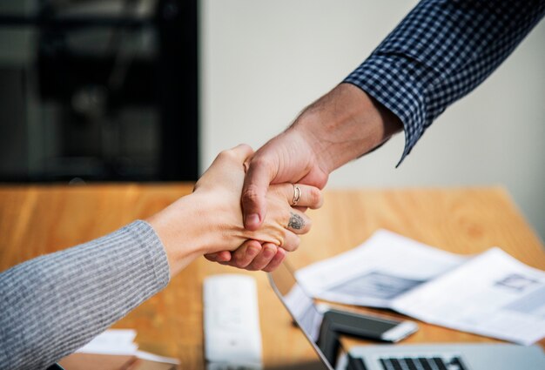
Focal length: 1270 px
Tell me the distance from the camera to the point at (401, 226). Measure in m. Format: JSON
Answer: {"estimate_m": 1.96}
Compute the norm of the vector from the black smartphone @ (366, 326) to the point at (401, 226). Measure in m. Format: JSON
Answer: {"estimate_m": 0.36}
How far apart, point to point, are the point at (193, 303) and the point at (229, 314) in m? Format: JSON
Answer: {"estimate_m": 0.07}
So how far away from us is the black smartphone in this picture in m? Format: JSON
Answer: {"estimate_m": 1.62}
Say the depth of the point at (229, 314). Measure in m. Format: JSON
Answer: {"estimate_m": 1.63}
What depth would a depth sensor at the camera report for the point at (193, 303) in m? Format: JSON
Answer: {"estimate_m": 1.69}
Tell me the distance from the viewpoint to the point at (450, 34). Measure in m. Format: JSON
Answer: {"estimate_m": 1.74}
